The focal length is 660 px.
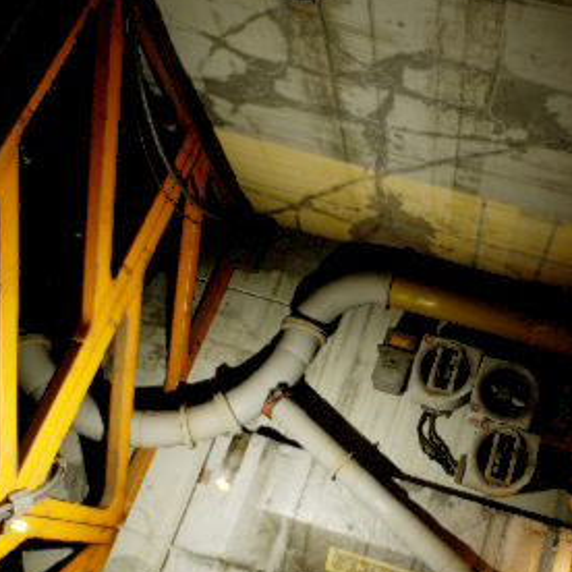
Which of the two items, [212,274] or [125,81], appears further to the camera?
[212,274]

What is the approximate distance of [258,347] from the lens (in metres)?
9.58

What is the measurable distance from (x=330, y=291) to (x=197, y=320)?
6.52ft

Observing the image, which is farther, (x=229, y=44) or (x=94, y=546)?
(x=94, y=546)

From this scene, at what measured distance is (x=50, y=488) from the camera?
721cm

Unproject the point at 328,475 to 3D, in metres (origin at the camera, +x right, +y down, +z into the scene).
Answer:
(0.57, 2.43, 8.33)

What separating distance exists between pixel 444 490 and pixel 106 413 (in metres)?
4.32

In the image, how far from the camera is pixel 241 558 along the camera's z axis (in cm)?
816

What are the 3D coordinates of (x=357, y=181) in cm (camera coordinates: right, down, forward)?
(93, -125, 827)

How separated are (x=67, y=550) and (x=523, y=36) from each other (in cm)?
800

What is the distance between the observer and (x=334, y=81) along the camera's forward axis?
6781 mm

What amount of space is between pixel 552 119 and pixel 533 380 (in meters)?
3.51

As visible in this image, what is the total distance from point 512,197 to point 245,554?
5.37 meters

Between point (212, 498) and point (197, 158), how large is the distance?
4120 millimetres

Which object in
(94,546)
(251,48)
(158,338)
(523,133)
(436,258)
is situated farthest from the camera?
(158,338)

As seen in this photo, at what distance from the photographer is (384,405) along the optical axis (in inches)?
349

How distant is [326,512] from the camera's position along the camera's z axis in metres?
8.15

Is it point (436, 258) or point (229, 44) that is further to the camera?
point (436, 258)

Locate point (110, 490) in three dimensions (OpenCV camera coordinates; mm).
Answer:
(-2064, 2545, 8559)

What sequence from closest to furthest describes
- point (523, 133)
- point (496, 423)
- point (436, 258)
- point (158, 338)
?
1. point (523, 133)
2. point (496, 423)
3. point (436, 258)
4. point (158, 338)

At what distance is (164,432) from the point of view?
335 inches

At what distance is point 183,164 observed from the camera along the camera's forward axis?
8108 millimetres

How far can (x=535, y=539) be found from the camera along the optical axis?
24.5ft
